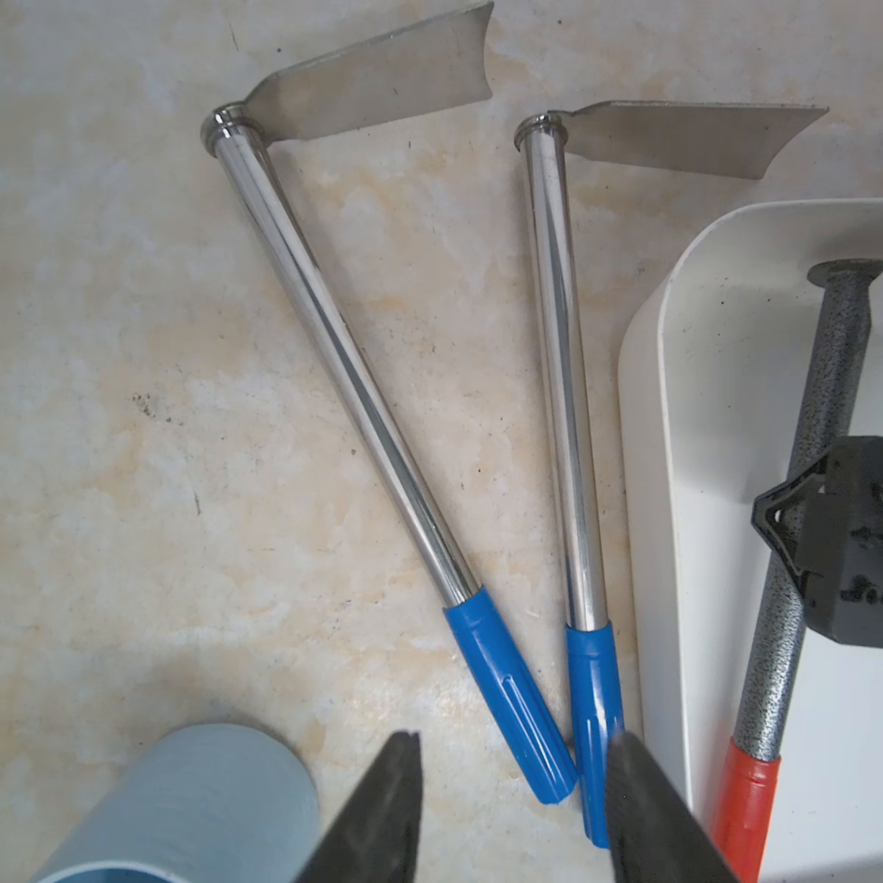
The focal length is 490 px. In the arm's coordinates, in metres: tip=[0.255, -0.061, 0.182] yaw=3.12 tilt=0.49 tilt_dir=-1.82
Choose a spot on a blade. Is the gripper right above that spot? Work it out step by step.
Blade: at (411, 71)
Where the gripper would land: (455, 565)
Offset right in the picture ≈ -0.021 m
Offset up in the picture ≈ 0.218 m
Picture right, in the arm's axes = (cos(yaw), sin(yaw)) = (cos(3.12), sin(3.12)) = (-1.000, 0.022)
Picture up, in the arm's axes = (-sin(yaw), cos(yaw)) = (-0.022, -1.000)
Move = offset right × picture right + offset up × picture up = -0.021 × (-1.000, 0.022) + 0.218 × (-0.022, -1.000) = (0.016, -0.218) m
New position = tip + move = (0.255, -0.061) + (0.016, -0.218) = (0.271, -0.279) m
Distance to move = √(0.016² + (-0.218)²) = 0.219 m
Lined up (within 0.02 m)? 0.219 ≥ 0.02, so no
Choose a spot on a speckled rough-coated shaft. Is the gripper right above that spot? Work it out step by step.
Speckled rough-coated shaft: at (843, 326)
Where the gripper would land: (455, 565)
Offset right in the picture ≈ 0.163 m
Offset up in the picture ≈ 0.103 m
Picture right, in the arm's axes = (cos(yaw), sin(yaw)) = (cos(3.12), sin(3.12)) = (-1.000, 0.022)
Picture up, in the arm's axes = (-sin(yaw), cos(yaw)) = (-0.022, -1.000)
Move = offset right × picture right + offset up × picture up = 0.163 × (-1.000, 0.022) + 0.103 × (-0.022, -1.000) = (-0.165, -0.099) m
New position = tip + move = (0.255, -0.061) + (-0.165, -0.099) = (0.090, -0.160) m
Distance to move = √((-0.165)² + (-0.099)²) = 0.192 m
Lined up (within 0.02 m)? 0.192 ≥ 0.02, so no
